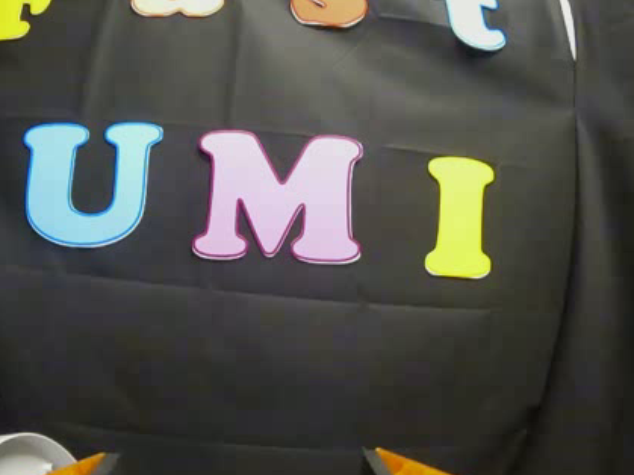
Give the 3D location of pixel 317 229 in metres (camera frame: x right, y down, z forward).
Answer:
(0.001, -0.020, 1.036)

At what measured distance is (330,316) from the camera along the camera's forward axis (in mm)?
997

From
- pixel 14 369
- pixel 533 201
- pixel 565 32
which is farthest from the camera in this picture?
pixel 565 32

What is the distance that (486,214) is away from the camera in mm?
1074

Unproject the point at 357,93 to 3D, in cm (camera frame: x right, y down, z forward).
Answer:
(10.4, -39.3, 113.5)

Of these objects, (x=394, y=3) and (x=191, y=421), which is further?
(x=394, y=3)

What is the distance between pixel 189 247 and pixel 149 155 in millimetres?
267

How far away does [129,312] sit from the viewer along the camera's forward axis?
0.968 m

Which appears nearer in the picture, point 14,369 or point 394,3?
point 14,369

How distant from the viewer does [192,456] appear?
0.927 m

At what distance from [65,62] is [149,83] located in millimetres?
263

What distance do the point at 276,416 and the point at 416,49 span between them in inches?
41.94

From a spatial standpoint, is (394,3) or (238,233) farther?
(394,3)

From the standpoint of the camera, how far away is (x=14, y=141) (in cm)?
103.2

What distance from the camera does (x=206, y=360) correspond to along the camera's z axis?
3.158 ft

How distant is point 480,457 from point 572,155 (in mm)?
861

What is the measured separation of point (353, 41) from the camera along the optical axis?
118.4 cm

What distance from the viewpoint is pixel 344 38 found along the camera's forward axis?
1.186 meters

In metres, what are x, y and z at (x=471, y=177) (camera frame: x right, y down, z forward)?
(0.356, -0.156, 1.093)

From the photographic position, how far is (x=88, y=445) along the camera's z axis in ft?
2.993

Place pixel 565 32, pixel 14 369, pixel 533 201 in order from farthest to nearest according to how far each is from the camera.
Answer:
pixel 565 32
pixel 533 201
pixel 14 369

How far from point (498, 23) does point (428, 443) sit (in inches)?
50.19

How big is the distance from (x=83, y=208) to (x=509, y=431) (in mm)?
1122
